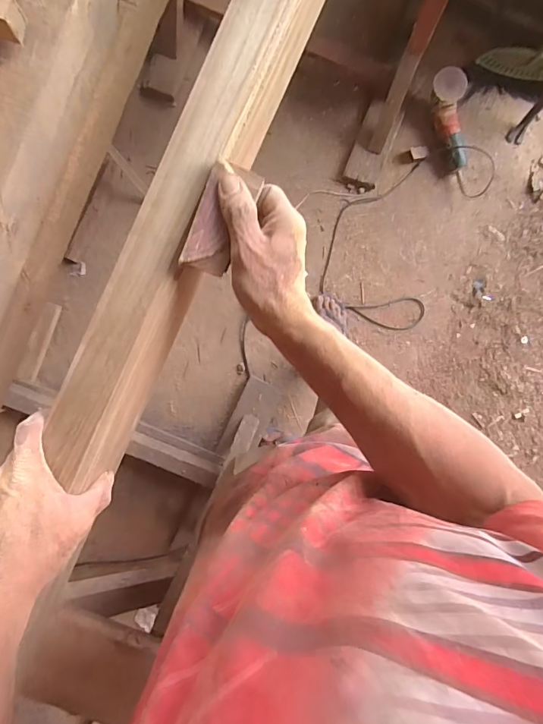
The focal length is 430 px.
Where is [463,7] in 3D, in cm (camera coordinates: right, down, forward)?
(56.3, -103.8, 124.6)

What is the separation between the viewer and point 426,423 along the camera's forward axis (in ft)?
1.10

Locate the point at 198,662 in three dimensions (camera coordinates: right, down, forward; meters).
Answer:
(-0.045, 0.184, 0.261)

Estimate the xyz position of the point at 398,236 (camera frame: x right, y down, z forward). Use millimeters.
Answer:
(392, -388, 1315)

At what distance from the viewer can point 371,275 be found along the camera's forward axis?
1320mm

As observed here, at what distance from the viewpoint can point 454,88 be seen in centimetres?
121.5

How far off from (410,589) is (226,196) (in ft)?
0.98

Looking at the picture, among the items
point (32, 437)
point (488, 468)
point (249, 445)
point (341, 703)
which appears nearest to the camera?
point (341, 703)

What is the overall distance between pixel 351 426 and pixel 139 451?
37.14 inches

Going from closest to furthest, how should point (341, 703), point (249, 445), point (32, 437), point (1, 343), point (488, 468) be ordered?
point (341, 703), point (488, 468), point (32, 437), point (1, 343), point (249, 445)

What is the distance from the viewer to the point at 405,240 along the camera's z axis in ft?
4.31

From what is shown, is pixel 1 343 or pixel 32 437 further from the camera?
pixel 1 343

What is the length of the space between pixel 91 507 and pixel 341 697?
0.915 feet

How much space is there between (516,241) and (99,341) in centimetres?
133.4

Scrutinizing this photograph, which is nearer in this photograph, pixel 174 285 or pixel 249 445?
pixel 174 285

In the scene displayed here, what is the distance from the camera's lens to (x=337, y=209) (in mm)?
1313

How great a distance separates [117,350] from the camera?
1.232 feet

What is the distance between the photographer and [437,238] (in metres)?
1.31

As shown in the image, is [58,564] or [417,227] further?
[417,227]

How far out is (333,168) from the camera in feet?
4.32

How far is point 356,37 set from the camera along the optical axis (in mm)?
1333

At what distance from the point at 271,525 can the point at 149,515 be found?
3.609ft

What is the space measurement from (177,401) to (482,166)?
1184 millimetres
